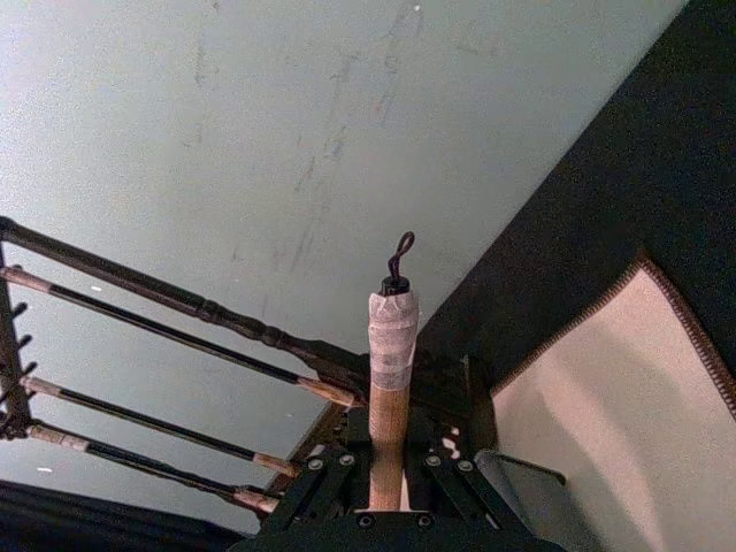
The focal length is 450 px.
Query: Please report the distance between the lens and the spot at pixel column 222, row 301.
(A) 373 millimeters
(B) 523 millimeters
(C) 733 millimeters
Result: B
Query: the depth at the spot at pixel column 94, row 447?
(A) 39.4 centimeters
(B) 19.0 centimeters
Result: A
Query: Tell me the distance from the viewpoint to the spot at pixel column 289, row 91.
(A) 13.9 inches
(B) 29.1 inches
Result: A
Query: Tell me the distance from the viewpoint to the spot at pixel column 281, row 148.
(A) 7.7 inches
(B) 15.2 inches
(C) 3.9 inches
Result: B
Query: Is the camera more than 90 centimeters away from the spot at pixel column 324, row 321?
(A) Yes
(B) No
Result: B
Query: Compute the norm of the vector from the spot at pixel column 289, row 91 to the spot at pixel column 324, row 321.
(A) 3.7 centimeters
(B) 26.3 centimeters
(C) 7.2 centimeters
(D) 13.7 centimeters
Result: B
